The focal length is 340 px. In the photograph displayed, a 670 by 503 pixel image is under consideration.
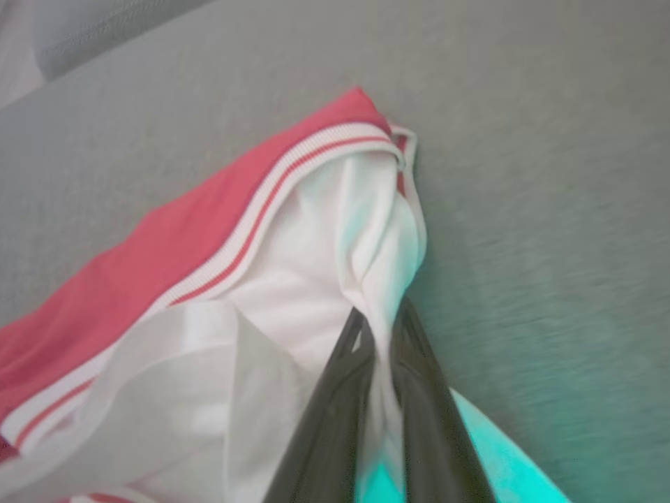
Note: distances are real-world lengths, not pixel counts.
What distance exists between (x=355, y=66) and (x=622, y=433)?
0.575 ft

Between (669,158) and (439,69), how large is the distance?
0.308ft

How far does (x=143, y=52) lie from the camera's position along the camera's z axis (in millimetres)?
240

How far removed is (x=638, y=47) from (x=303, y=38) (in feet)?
0.496

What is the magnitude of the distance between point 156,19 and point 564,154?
437mm

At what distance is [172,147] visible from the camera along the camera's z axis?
18.4cm

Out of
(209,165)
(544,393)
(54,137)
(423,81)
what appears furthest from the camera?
(54,137)

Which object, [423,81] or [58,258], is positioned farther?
[58,258]

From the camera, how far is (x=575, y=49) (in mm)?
132

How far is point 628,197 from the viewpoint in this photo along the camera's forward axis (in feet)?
0.343

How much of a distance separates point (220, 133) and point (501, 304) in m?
0.148

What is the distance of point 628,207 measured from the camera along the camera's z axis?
4.07 inches

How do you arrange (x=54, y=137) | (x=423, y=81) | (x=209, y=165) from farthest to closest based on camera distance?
(x=54, y=137), (x=209, y=165), (x=423, y=81)

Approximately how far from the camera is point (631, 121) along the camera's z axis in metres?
0.113

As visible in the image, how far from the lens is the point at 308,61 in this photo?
17.7cm

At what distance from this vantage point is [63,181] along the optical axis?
20.5cm

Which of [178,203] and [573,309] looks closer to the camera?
[573,309]

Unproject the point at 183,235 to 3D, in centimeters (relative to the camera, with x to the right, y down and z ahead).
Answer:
(-6.7, -0.7, 16.2)

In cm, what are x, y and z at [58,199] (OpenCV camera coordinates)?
(-14.6, -2.7, 19.9)

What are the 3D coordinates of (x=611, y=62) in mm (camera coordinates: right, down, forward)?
(108, -75, 125)

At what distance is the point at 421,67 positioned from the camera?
0.152m

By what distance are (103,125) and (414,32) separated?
0.584ft

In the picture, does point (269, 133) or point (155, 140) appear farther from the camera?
point (155, 140)
